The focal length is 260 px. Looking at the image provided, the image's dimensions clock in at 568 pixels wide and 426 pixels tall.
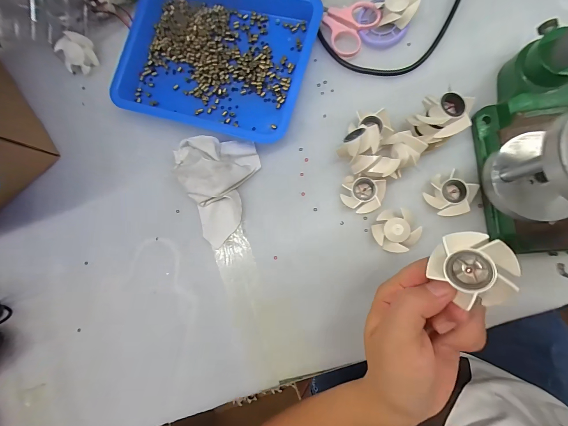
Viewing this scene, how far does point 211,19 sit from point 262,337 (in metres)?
0.376

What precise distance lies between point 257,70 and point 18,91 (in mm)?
309

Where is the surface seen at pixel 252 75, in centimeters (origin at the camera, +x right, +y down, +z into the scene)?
(-3.7, -16.0, 30.4)

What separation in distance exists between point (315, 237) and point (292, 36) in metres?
0.236

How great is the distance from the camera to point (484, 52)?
0.283 metres

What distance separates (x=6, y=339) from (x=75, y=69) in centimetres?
33.8

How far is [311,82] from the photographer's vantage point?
0.301 m

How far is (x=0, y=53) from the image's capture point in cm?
33.7

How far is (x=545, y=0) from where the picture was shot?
0.276 metres

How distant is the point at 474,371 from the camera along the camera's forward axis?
33.4cm

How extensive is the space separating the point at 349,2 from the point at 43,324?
520 mm

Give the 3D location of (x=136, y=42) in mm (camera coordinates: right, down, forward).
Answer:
(-181, -209, 321)

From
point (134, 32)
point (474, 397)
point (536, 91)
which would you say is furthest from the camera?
point (134, 32)

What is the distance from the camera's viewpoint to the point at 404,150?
0.823ft

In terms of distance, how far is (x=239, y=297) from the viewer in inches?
11.30

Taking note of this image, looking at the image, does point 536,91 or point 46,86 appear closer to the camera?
point 536,91

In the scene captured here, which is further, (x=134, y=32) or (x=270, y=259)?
(x=134, y=32)

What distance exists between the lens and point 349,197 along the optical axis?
28.1 centimetres

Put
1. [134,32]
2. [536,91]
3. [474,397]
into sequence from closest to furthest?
1. [536,91]
2. [474,397]
3. [134,32]

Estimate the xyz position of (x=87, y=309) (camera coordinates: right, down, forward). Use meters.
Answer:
(-0.237, 0.115, 0.314)

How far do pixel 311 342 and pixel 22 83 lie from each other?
48.6 centimetres

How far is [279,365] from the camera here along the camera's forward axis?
0.284m
